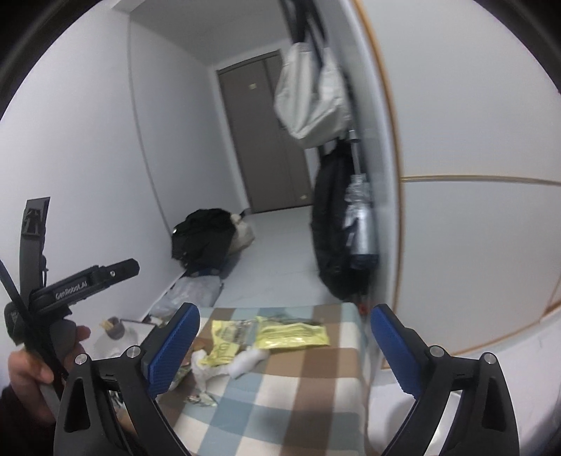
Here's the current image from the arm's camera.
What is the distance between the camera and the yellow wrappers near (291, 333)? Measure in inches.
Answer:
14.4 inches
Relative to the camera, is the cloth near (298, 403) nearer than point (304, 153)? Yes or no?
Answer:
Yes
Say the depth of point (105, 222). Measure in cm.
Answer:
91.1 centimetres
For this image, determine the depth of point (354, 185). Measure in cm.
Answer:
50.1 centimetres
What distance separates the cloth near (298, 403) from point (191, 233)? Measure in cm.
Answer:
128.8 centimetres
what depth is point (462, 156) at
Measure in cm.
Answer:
26.2 centimetres
